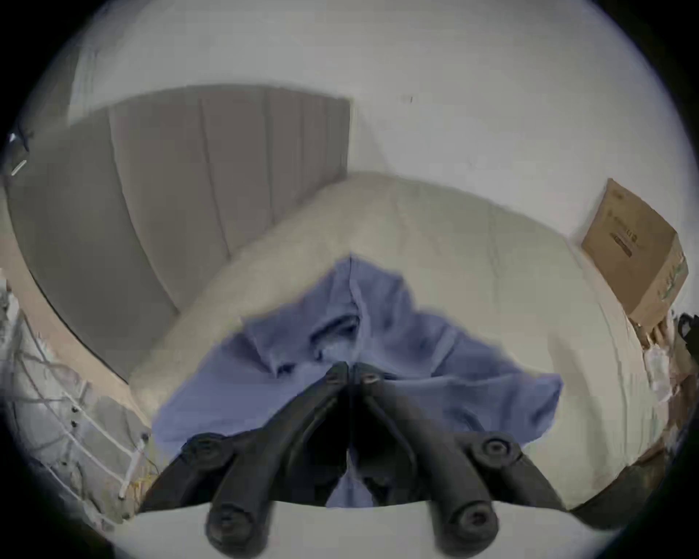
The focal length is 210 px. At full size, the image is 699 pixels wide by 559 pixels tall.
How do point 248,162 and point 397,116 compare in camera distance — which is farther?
point 397,116

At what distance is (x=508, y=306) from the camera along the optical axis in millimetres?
345

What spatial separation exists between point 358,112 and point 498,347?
109.0 centimetres

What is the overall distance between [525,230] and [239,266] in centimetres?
105.6

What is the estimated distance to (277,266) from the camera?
0.440 metres

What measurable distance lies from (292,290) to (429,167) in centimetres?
90.5

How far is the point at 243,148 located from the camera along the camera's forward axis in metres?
0.339

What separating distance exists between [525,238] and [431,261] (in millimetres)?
524

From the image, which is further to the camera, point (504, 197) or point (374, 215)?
point (504, 197)

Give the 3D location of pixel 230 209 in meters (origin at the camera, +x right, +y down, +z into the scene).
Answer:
(-0.255, -0.151, 0.379)

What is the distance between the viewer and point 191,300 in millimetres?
338

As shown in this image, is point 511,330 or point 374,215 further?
point 374,215

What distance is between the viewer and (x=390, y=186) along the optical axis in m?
0.944

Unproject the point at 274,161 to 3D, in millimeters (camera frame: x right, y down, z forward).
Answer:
(-188, -300, 442)

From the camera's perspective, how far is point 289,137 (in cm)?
45.0

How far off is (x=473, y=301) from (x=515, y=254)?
1.063 ft

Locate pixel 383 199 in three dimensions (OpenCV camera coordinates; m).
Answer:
(0.133, -0.321, 0.777)

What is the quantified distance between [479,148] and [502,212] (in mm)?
331

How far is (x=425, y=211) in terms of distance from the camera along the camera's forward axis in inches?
27.50

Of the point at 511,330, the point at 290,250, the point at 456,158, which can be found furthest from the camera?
the point at 456,158

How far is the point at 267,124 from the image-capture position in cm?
36.1

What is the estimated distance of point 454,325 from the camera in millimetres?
306

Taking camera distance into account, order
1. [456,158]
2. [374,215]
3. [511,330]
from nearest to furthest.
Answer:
[511,330] < [374,215] < [456,158]
